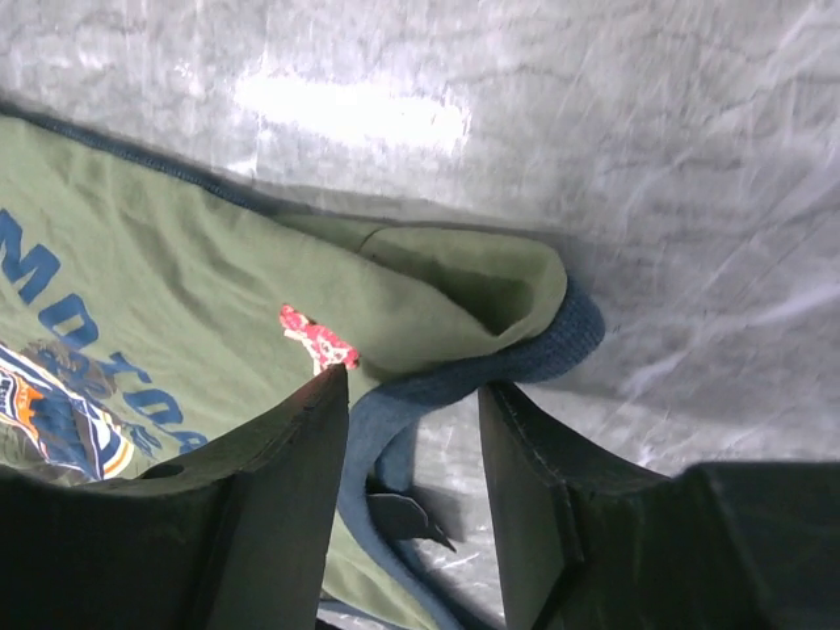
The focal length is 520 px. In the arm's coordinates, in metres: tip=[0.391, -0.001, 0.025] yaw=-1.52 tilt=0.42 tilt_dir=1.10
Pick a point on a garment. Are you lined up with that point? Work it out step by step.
Garment: pixel (171, 302)
Spot straight below the gripper: (416, 370)
Offset right in the picture: about -0.085 m
Offset up in the picture: about 0.005 m
Picture right, in the arm's axes = (cos(yaw), sin(yaw)) = (cos(-1.52), sin(-1.52)) = (0.051, -0.999)
Picture up, in the arm's axes = (-sin(yaw), cos(yaw)) = (0.999, 0.051)
Move = offset right * picture right + offset up * picture up = -0.085 * (0.051, -0.999) + 0.005 * (0.999, 0.051) = (0.001, 0.085) m
Target = tip + move = (0.391, -0.001) + (0.001, 0.085) = (0.392, 0.084) m
Length of the move = sqrt(0.001^2 + 0.085^2) = 0.085 m
Lined up (within 0.02 m)? 0.085 >= 0.02, so no
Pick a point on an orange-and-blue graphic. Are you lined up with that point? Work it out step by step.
Orange-and-blue graphic: pixel (74, 433)
Spot straight below the gripper: (416, 370)
Offset right in the picture: about -0.213 m
Offset up in the picture: about -0.126 m
Picture right, in the arm's axes = (cos(yaw), sin(yaw)) = (cos(-1.52), sin(-1.52)) = (0.051, -0.999)
Picture up, in the arm's axes = (-sin(yaw), cos(yaw)) = (0.999, 0.051)
Move = offset right * picture right + offset up * picture up = -0.213 * (0.051, -0.999) + (-0.126) * (0.999, 0.051) = (-0.137, 0.206) m
Target = tip + move = (0.391, -0.001) + (-0.137, 0.206) = (0.254, 0.205) m
Length of the move = sqrt((-0.137)^2 + 0.206^2) = 0.247 m
Lined up (within 0.02 m)? 0.247 >= 0.02, so no
